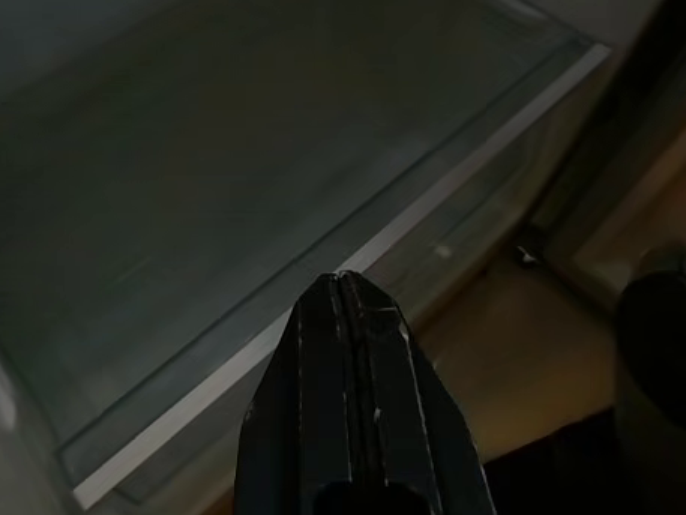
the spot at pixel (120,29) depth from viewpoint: 17.2 inches
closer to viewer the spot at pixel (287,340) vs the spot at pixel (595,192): The spot at pixel (287,340)
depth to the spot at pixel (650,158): 18.3 inches
